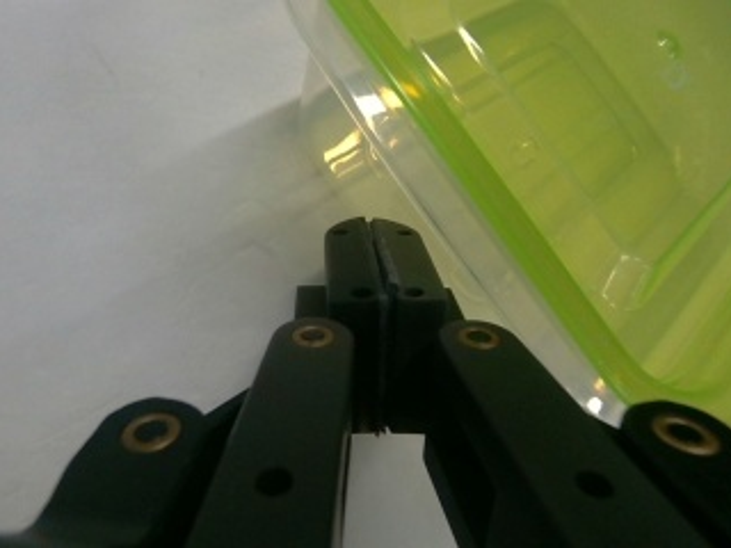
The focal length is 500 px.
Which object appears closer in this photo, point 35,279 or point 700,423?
point 700,423

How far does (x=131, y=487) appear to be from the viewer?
0.050 meters

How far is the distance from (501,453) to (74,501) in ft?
0.149

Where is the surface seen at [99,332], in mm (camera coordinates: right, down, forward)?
(-51, 11, 92)

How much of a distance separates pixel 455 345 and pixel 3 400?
78 millimetres

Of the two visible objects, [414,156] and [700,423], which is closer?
[700,423]

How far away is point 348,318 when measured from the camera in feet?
0.265

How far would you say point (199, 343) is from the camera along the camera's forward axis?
0.098 metres

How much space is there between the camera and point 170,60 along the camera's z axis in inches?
4.54

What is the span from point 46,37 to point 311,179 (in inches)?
2.62

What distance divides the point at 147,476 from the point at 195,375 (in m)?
0.046

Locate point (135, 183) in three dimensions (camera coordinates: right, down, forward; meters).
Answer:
(-0.049, -0.019, 0.103)

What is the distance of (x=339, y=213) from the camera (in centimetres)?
11.0

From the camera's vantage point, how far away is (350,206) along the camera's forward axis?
4.39 inches

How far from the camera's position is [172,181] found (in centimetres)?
10.6

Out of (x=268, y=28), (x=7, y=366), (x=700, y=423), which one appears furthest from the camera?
(x=268, y=28)

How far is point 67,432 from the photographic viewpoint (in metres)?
0.085

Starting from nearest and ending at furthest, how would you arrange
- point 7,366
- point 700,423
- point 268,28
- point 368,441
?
1. point 700,423
2. point 7,366
3. point 368,441
4. point 268,28

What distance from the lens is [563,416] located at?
0.200 feet

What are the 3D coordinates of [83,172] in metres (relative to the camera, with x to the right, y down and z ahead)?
(-0.059, -0.021, 0.099)

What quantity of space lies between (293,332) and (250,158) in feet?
0.186

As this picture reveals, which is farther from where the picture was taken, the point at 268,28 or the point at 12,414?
the point at 268,28

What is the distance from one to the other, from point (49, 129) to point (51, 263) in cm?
3.0
